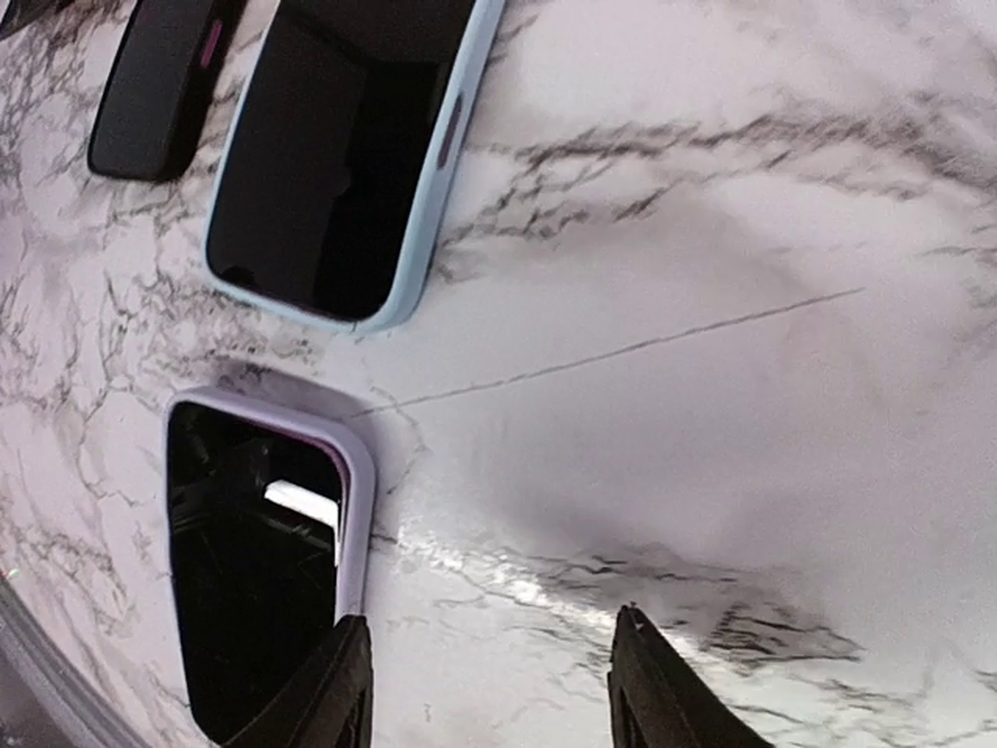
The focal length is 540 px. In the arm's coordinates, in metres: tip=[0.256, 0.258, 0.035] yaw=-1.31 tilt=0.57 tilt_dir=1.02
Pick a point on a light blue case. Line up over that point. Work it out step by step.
Light blue case: pixel (483, 24)
Where the gripper would land: (545, 577)
Gap right in the picture ≈ -0.011 m
Gap up in the picture ≈ 0.134 m
Picture right, in the arm's axes = (cos(yaw), sin(yaw)) = (cos(-1.31), sin(-1.31)) = (0.258, -0.966)
Picture up, in the arm's axes = (-sin(yaw), cos(yaw)) = (0.966, 0.258)
Move = gap right * picture right + gap up * picture up = -0.011 * (0.258, -0.966) + 0.134 * (0.966, 0.258) = (0.127, 0.045) m
Target = tip + move = (0.256, 0.258) + (0.127, 0.045) = (0.383, 0.303) m
Length of the move = sqrt(0.127^2 + 0.045^2) = 0.135 m
Already lined up (within 0.02 m)? 0.135 >= 0.02, so no
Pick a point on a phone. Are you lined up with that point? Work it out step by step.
Phone: pixel (348, 131)
Where the gripper would land: (545, 577)
Gap right in the picture ≈ -0.047 m
Gap up in the picture ≈ 0.111 m
Picture right, in the arm's axes = (cos(yaw), sin(yaw)) = (cos(-1.31), sin(-1.31)) = (0.258, -0.966)
Picture up, in the arm's axes = (-sin(yaw), cos(yaw)) = (0.966, 0.258)
Move = gap right * picture right + gap up * picture up = -0.047 * (0.258, -0.966) + 0.111 * (0.966, 0.258) = (0.095, 0.074) m
Target = tip + move = (0.256, 0.258) + (0.095, 0.074) = (0.351, 0.332) m
Length of the move = sqrt(0.095^2 + 0.074^2) = 0.120 m
Lined up (within 0.02 m)? 0.120 >= 0.02, so no
